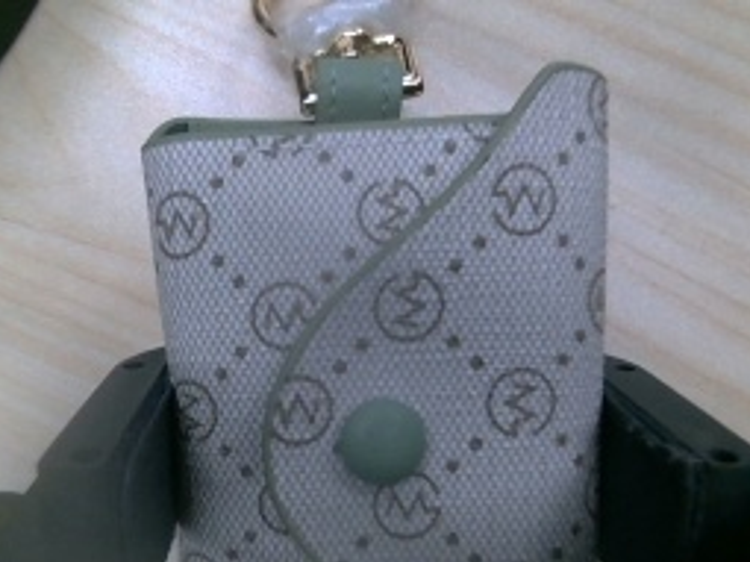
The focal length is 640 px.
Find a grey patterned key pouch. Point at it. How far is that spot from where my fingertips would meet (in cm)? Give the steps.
Where the fingertips would meet: at (364, 389), depth ~ 11.2 cm
Grey patterned key pouch: at (380, 248), depth ~ 7.5 cm
Ahead = object depth - fingertip depth = 7.5 - 11.2 = -3.7 cm
Right of the fingertips ~ -0.1 cm
Down from the fingertips ~ -1.9 cm
Distance = sqrt(ahead**2 + right**2 + down**2) = sqrt((-3.7)**2 + (-0.1)**2 + (-1.9)**2) = 4.2 cm
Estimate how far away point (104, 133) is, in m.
0.122
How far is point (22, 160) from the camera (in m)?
0.123
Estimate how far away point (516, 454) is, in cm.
7.7
